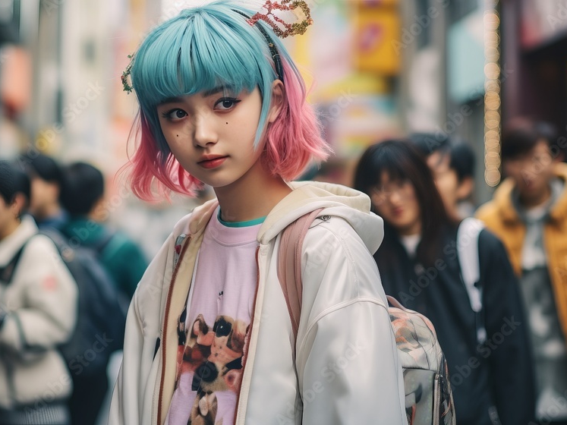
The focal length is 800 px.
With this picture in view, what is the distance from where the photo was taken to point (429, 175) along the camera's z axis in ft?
11.1

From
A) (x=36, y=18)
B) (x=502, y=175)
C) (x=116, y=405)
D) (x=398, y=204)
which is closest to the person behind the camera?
(x=116, y=405)

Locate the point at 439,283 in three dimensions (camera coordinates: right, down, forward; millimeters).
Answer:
(647, 294, 3348)

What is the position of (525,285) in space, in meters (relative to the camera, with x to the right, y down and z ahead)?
(1.45, 0.44, 4.85)

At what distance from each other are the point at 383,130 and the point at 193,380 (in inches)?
647

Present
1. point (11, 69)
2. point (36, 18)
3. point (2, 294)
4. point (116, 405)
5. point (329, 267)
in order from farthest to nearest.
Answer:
point (36, 18) → point (11, 69) → point (2, 294) → point (116, 405) → point (329, 267)

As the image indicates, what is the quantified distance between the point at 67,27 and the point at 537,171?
1309 inches

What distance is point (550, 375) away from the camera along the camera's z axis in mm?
4833

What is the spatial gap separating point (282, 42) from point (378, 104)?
16210 mm

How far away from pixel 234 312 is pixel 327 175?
532 cm

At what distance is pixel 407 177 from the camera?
132 inches

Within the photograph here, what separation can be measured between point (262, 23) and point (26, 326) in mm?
2782

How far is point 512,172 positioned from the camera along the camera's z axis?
4.98 metres

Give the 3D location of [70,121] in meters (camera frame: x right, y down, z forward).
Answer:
(-8.54, -3.63, 31.99)

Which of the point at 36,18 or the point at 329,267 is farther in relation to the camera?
the point at 36,18

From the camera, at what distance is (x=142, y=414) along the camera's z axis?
84.6 inches

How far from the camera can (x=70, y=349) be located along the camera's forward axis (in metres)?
4.53

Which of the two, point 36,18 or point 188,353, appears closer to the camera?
point 188,353

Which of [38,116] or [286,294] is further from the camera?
[38,116]

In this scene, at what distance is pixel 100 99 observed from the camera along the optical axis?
37.0 meters

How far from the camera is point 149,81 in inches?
77.9

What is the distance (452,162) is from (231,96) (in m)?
2.84

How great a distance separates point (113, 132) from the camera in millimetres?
36324
